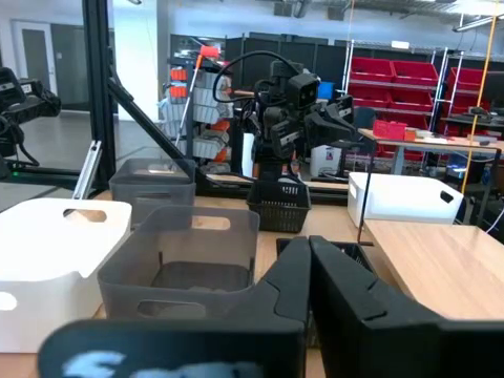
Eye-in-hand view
Along the horizontal axis of the image, is the grey basket located at <177, 274> left or right of the white basket located at <16, 313>?
right
Does forward motion of 0.2 metres put the gripper's fingertips on the far side of the point level with the white basket located at <16, 313>?
yes
to bring the grey basket located at <177, 274> to the white basket located at <16, 313>, closer to camera or farther from camera?
closer
